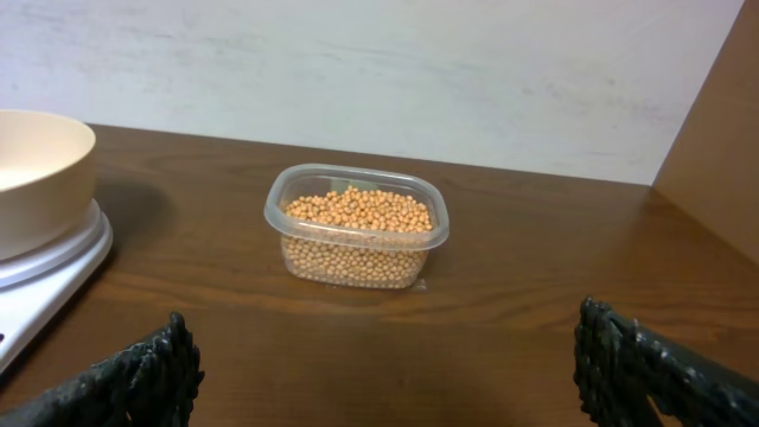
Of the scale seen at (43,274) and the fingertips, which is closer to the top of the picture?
the scale seen at (43,274)
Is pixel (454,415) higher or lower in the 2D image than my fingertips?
lower
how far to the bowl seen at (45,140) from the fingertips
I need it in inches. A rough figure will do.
15 inches
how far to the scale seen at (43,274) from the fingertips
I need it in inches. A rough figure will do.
12 inches
